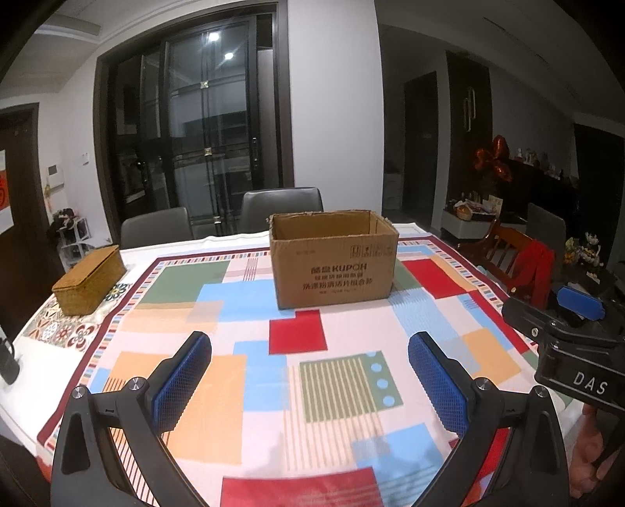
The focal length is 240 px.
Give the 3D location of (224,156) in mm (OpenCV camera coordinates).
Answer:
(-579, -737, 1448)

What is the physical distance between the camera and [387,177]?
3.401m

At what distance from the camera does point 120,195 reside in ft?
4.950

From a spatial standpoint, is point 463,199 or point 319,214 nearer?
point 319,214

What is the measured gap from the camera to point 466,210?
2.025m

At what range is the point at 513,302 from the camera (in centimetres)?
11.0

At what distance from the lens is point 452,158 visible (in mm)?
2103

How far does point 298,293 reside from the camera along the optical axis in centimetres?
44.9

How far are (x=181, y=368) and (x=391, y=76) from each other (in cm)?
413.4

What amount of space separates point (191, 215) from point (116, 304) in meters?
1.301

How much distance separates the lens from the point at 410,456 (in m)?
0.199

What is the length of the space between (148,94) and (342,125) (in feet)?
4.851

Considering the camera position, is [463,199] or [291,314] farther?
[463,199]

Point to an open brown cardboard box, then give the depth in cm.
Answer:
(334, 259), 42.0 cm

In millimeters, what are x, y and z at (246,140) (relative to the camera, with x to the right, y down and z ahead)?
(-420, -833, 1409)

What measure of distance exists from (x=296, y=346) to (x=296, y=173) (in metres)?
1.279

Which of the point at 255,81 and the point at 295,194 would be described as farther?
the point at 255,81

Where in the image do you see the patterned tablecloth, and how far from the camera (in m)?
(242, 374), 0.328 m

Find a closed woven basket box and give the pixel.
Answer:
[90,279]

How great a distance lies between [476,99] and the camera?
167.7cm
